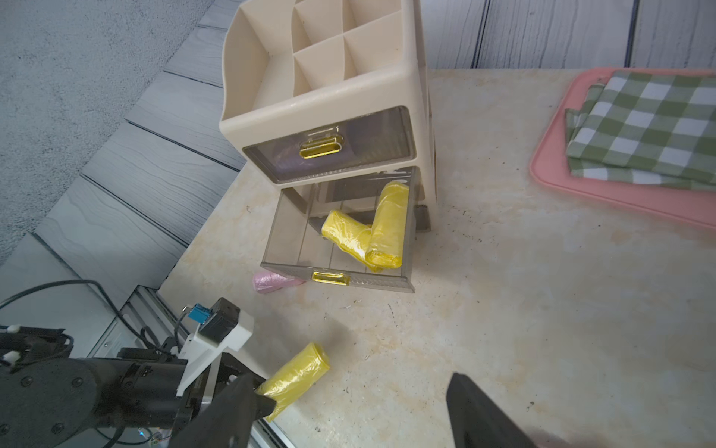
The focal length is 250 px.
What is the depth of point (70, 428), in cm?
18.4
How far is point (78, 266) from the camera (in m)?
0.521
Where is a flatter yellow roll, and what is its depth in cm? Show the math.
Location: (384, 255)
Edges: (373, 222), (405, 225)
Size in the image = √((405 - 373)² + (225 - 222)²) = 32 px
Real size ≈ 3.6 cm
Depth = focal length · real size / size in the image = 250 · 3.6 / 32 = 28.1 cm
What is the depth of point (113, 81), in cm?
49.2
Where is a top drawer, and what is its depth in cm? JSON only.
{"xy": [369, 140], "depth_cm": 26.1}
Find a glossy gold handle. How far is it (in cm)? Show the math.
Location: (322, 146)
Edges: (299, 152), (343, 142)
Size in the image = √((343 - 299)² + (152 - 142)²) = 45 px
Real size ≈ 5.0 cm
Depth = focal length · real size / size in the image = 250 · 5.0 / 45 = 27.8 cm
